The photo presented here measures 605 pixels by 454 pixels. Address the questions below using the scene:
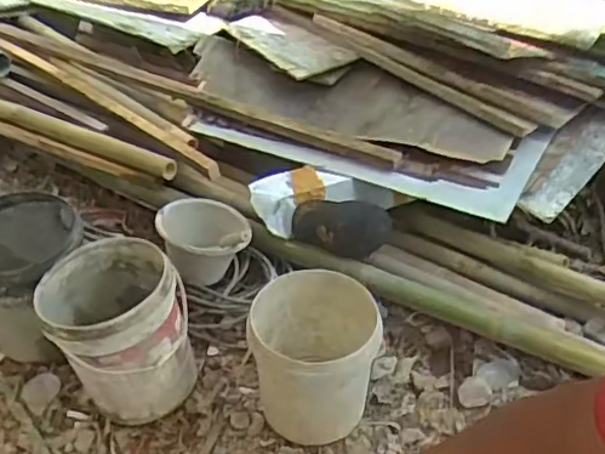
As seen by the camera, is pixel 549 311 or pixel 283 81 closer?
pixel 549 311

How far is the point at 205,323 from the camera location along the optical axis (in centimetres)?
194.9

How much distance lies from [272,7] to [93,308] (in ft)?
4.673

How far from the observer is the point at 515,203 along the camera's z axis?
5.814 ft

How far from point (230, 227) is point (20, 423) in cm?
78.0

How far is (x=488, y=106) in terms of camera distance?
72.58 inches

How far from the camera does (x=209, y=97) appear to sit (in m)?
2.357

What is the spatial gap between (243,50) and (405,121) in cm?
106.5

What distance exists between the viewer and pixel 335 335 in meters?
1.780

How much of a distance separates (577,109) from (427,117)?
0.416 meters

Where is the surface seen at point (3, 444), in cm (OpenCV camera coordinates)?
(-76.3, 55.6, 177.4)

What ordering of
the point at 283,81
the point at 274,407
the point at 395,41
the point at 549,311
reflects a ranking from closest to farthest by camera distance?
1. the point at 274,407
2. the point at 549,311
3. the point at 395,41
4. the point at 283,81

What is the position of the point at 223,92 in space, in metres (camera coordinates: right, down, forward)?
(-0.270, -0.461, 2.350)

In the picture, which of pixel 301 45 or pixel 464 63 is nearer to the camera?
pixel 464 63

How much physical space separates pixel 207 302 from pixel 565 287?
1.004 metres

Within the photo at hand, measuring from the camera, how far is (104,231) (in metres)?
2.401

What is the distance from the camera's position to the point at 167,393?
166.1 centimetres

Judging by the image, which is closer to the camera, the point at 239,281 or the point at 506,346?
the point at 506,346

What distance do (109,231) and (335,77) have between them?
0.948 meters

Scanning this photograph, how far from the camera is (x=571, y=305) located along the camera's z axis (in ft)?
5.992

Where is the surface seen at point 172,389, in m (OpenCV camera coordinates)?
(-0.314, 0.392, 1.661)

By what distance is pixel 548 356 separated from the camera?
171.5 centimetres

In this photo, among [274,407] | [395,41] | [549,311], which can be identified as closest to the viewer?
[274,407]
